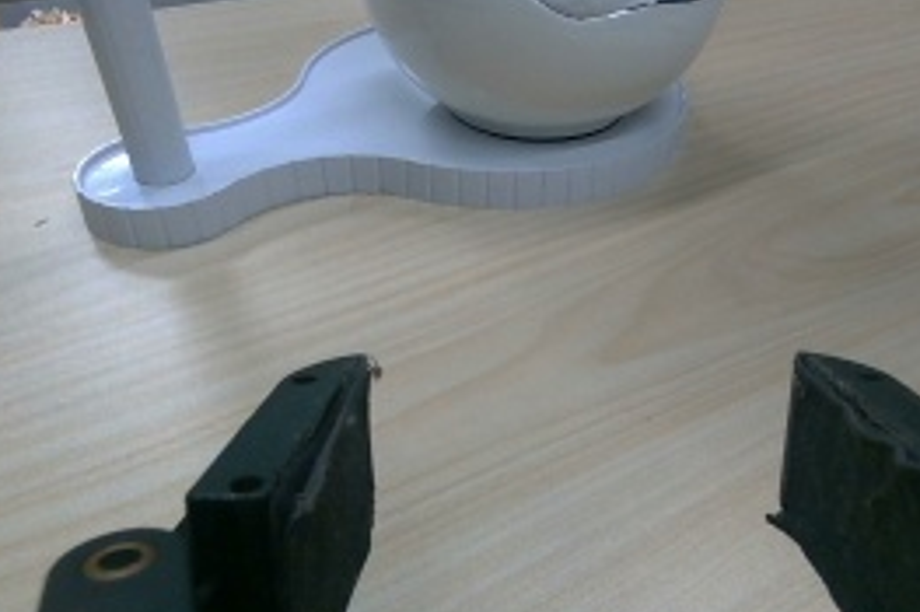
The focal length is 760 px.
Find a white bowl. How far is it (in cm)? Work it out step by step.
Location: (540, 71)
Edges: (374, 25), (695, 55)
Size in the image = sqrt((695 - 374)^2 + (55 - 25)^2) = 322 px
Real size: about 11.4 cm
Distance from the camera = focal length * real size / size in the image = 760 * 11.4 / 322 = 26.9 cm
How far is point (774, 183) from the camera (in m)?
0.31
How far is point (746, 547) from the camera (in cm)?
17.7
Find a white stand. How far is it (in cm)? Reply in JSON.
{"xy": [355, 134], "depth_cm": 28.8}
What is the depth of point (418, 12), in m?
0.25
